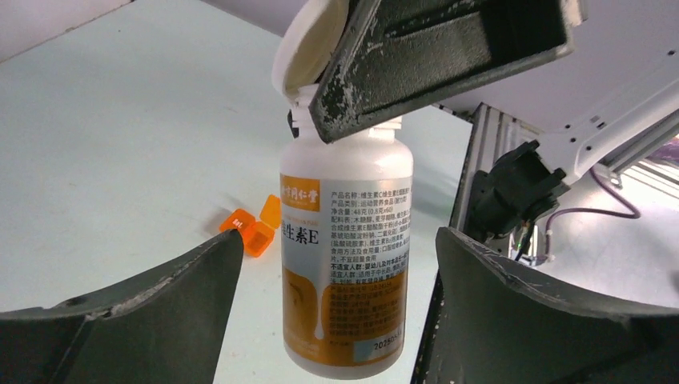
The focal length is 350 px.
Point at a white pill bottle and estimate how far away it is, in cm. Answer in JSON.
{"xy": [347, 176], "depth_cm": 10.9}
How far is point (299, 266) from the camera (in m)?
0.118
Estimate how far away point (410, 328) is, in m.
0.418
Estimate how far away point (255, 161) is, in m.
0.509
